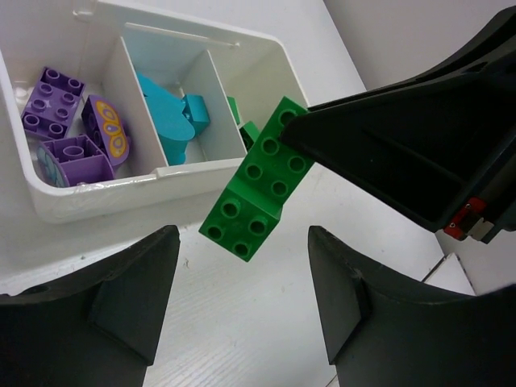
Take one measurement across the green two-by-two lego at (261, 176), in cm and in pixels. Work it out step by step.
Real span ~ 3.0 cm
Edges: (241, 164), (290, 194)
Span in the image = sqrt((290 - 241)**2 + (194 - 164)**2) = 57 px
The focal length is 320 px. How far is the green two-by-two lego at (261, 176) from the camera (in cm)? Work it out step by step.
Distance from the camera = focal length * real span / span in the image = 320 * 3.0 / 57 = 16.8 cm
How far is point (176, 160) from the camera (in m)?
0.276
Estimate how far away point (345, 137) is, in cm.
14.4
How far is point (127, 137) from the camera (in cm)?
26.3
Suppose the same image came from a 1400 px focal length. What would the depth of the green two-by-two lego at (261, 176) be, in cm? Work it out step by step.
Distance from the camera = focal length * real span / span in the image = 1400 * 3.0 / 57 = 73.7 cm
